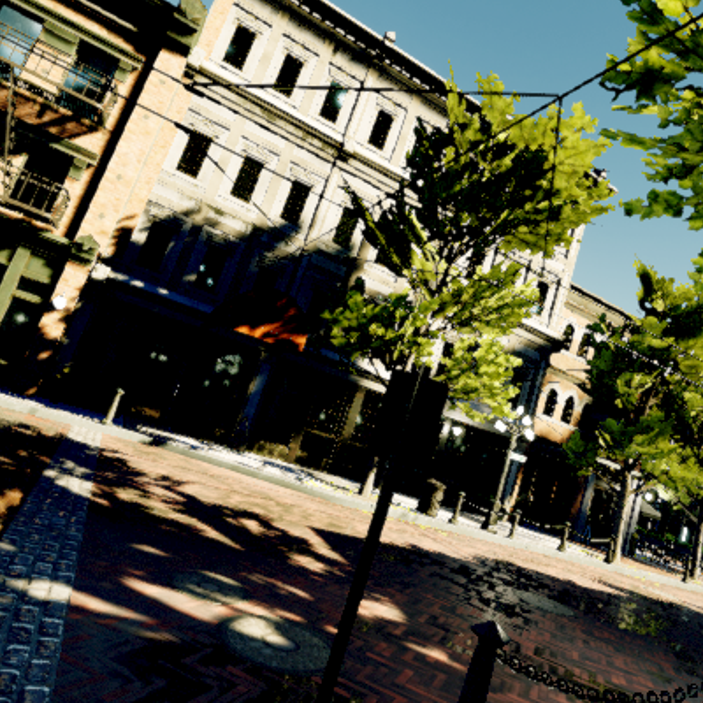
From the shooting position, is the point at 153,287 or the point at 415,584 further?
the point at 153,287

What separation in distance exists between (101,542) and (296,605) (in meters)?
2.01

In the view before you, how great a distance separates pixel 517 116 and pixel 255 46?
9493 mm

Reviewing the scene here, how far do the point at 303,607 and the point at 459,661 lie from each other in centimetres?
158

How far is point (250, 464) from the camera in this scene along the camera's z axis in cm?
1469

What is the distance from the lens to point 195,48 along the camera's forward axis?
660 inches

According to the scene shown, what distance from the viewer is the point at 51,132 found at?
596 inches

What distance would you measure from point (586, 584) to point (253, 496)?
7.71 m

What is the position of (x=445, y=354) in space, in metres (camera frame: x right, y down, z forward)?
(3.44, 0.06, 19.85)

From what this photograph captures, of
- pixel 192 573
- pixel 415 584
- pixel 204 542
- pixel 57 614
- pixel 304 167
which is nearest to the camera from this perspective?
pixel 57 614

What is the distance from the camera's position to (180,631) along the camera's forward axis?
4385 millimetres

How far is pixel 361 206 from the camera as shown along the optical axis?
48.6 ft

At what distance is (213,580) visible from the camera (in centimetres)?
566

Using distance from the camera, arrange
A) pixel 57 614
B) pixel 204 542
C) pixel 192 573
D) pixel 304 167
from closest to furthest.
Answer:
pixel 57 614 → pixel 192 573 → pixel 204 542 → pixel 304 167

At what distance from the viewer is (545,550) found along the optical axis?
51.5ft

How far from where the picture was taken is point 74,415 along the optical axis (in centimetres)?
1398

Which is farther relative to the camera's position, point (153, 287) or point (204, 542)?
point (153, 287)

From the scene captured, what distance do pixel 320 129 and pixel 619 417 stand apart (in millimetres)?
13894

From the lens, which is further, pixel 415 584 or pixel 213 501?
pixel 213 501

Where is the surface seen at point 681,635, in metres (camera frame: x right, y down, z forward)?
(5.99, 5.13, 9.72)

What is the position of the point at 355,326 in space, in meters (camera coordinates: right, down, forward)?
(0.18, -0.65, 13.80)

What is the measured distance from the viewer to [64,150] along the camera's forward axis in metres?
15.3

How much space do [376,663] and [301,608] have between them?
107 centimetres
